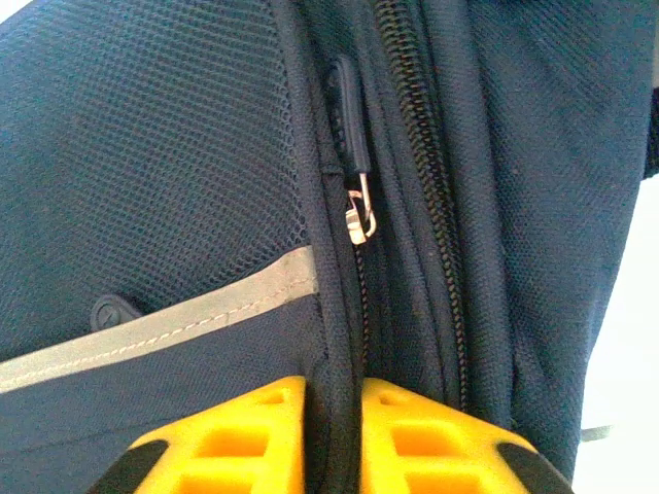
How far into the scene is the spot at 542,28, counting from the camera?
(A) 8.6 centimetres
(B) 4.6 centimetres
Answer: (A) 8.6 centimetres
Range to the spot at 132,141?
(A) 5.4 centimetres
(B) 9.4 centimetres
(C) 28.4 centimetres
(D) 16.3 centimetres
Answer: (B) 9.4 centimetres
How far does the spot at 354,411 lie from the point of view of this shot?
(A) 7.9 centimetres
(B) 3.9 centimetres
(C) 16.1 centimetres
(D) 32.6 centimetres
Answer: (A) 7.9 centimetres
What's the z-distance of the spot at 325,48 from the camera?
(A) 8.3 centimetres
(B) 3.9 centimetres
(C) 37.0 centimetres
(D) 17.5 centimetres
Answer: (A) 8.3 centimetres
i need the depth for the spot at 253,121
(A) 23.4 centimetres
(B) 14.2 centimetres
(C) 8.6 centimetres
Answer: (C) 8.6 centimetres
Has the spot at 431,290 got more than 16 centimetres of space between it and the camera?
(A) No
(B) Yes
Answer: (A) No
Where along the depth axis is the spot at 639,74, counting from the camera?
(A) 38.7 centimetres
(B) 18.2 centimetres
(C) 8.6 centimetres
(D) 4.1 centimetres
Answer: (C) 8.6 centimetres
